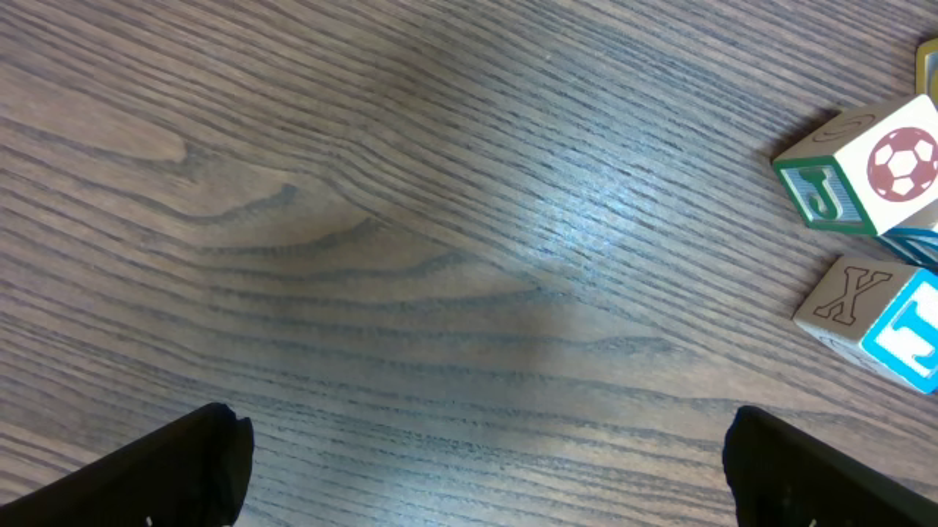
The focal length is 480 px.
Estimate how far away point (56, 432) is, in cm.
17.5
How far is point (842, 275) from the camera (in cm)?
16.3
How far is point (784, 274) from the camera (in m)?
0.17
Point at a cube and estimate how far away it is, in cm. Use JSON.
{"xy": [858, 173], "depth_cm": 13.7}
